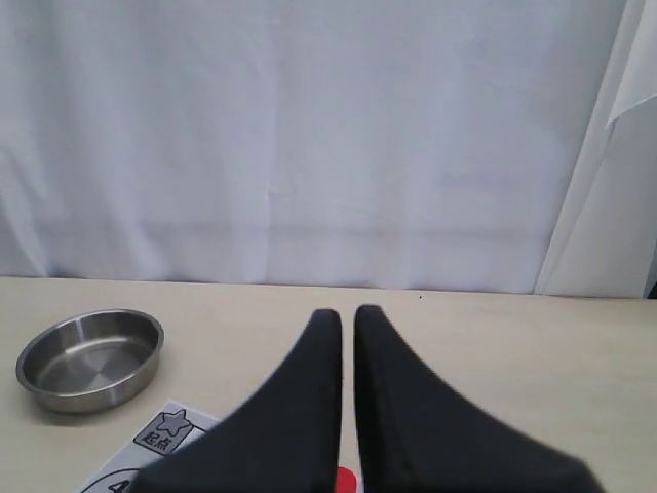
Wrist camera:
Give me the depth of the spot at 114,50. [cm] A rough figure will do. 76cm.
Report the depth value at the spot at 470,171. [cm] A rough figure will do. 81cm.
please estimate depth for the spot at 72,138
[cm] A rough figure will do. 83cm.
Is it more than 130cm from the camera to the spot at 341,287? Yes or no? No.
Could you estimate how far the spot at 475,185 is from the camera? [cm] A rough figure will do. 82cm.
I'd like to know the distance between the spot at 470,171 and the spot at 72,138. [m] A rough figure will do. 0.64m.
